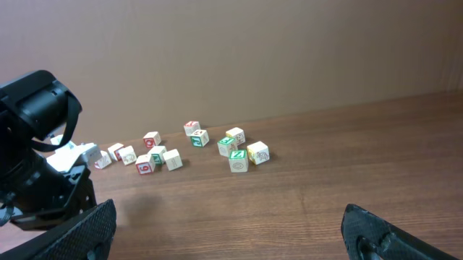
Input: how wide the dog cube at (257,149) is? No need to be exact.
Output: Approx. 4 centimeters
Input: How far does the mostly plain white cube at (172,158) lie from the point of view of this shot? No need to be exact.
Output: Approx. 48 centimeters
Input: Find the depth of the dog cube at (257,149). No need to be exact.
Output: Approx. 44 centimeters
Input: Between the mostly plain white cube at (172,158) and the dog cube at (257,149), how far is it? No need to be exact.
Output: Approx. 17 centimeters
